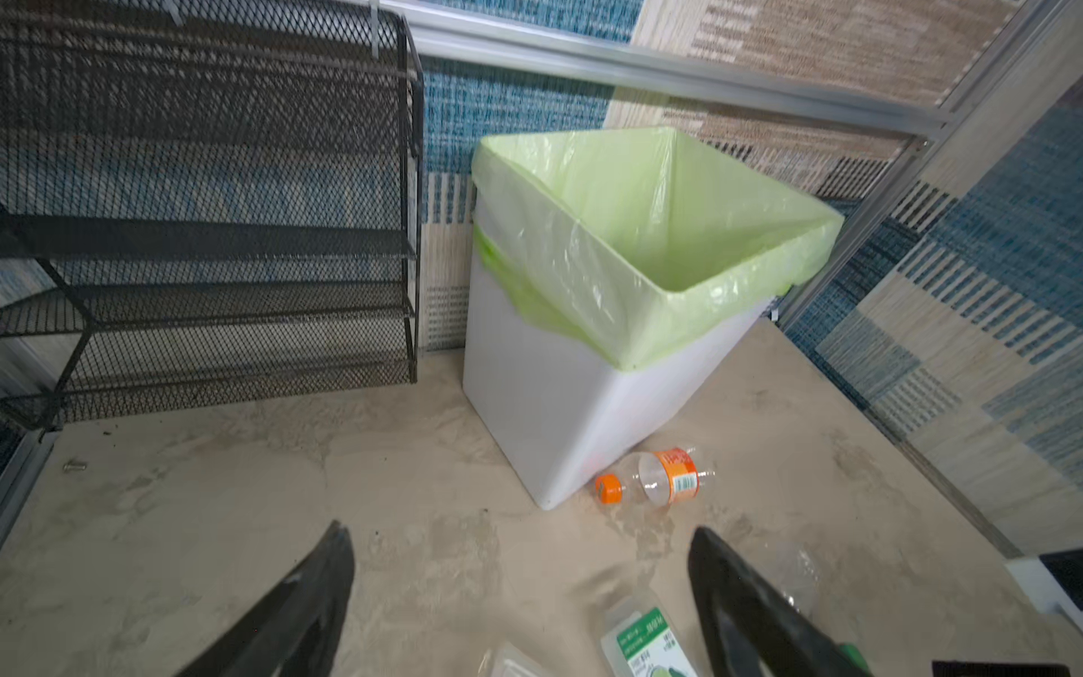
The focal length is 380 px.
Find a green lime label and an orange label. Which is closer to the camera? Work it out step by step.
Green lime label: at (641, 633), depth ~ 34.1 cm
Orange label: at (674, 459), depth ~ 45.0 cm
Compare the depths: 34.1 < 45.0
Closer to the camera: green lime label
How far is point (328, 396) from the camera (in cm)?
49.1
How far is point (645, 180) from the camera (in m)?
0.48
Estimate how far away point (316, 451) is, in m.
0.44
